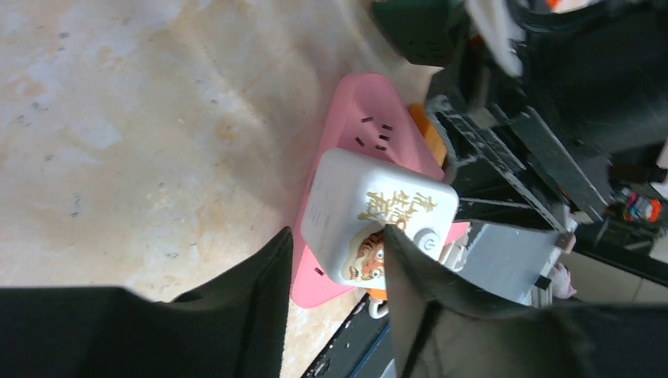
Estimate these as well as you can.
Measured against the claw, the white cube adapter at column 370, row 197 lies right.
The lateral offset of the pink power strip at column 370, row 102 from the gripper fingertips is 2 cm to the right.
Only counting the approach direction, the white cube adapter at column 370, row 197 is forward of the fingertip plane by 1 cm.
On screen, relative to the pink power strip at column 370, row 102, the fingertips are lower.
